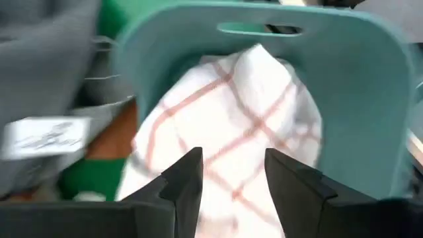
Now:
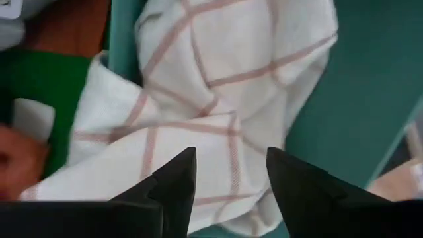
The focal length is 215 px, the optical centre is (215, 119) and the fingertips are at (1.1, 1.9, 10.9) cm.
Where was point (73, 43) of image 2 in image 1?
[115, 150]
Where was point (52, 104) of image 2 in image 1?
[102, 191]
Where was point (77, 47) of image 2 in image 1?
[118, 152]
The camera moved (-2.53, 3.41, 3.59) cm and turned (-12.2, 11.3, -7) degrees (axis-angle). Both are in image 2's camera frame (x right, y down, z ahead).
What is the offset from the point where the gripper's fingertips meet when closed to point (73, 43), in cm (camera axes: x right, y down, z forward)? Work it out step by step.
Match in image 1: (115, 150)
Lens distortion: small
Without the rotation = (115, 150) rotated by (12.2, -11.3, 7) degrees = (57, 88)
Disparity in y = 88 - 43 = 45 px
Pixels from centre = 88 - 119 = -31 px
Depth = (focal length × move down - pixels from centre × move ahead) / disparity = (215 × 3.41 - (-31) × 3.59) / 45 = (733.15 - (-111.29)) / 45 = 844.44 / 45 = 18.8 cm
Right of the camera ≈ -12.7 cm
Down from the camera ≈ -6.7 cm
From the fingertips = (right, down, depth) - fingertips = (-12.7, -6.7, 18.8) - (1.1, 1.9, 10.9) = (-13.8, -8.6, 7.9) cm
Would the fingertips close on that exact spot? no
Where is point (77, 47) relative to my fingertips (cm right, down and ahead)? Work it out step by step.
Match in image 1: (118, 152)
Lens distortion: small
Without the rotation = (118, 152) rotated by (12.2, -11.3, 7) degrees = (61, 91)
Disparity in y = 91 - 47 = 44 px
Pixels from centre = 91 - 119 = -28 px
Depth = (focal length × move down - pixels from centre × move ahead) / disparity = (215 × 3.41 - (-28) × 3.59) / 44 = (733.15 - (-100.52)) / 44 = 833.67 / 44 = 18.9 cm
Right of the camera ≈ -12.3 cm
Down from the camera ≈ -6.4 cm
From the fingertips = (right, down, depth) - fingertips = (-12.3, -6.4, 18.9) - (1.1, 1.9, 10.9) = (-13.4, -8.3, 8.0) cm
Would the fingertips close on that exact spot? no
